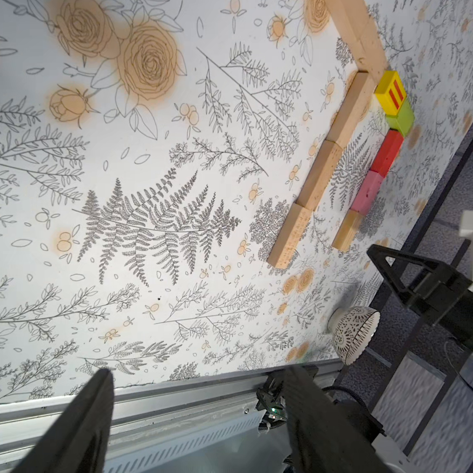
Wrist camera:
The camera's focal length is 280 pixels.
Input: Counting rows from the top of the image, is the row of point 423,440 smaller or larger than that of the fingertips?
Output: larger
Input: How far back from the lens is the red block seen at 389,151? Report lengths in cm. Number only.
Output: 40.9
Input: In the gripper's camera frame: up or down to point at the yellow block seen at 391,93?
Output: up
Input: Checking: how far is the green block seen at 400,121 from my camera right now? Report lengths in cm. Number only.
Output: 39.1
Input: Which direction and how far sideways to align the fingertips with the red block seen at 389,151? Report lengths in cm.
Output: right 28.0
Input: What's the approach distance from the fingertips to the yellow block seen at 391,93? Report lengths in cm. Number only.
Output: 31.4
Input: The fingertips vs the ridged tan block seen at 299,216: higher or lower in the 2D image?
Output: lower
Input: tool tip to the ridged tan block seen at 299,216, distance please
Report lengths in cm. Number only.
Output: 26.7
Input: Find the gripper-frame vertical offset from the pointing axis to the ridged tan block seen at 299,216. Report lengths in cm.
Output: down 5.7
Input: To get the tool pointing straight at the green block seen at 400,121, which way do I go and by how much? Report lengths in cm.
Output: right 28.3, up 2.4
